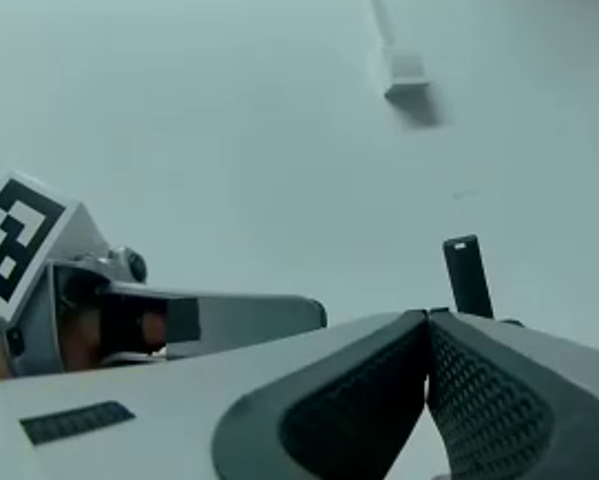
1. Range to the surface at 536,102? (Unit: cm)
Estimated at 63.6 cm.
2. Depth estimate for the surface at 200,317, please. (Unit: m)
About 0.166 m from the camera.
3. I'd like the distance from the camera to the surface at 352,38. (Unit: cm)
Roughly 56.0 cm.
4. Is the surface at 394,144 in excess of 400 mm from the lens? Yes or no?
yes
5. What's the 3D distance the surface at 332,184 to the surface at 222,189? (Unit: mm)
Estimated: 165 mm.
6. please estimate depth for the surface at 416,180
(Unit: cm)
Maybe 55.9 cm.
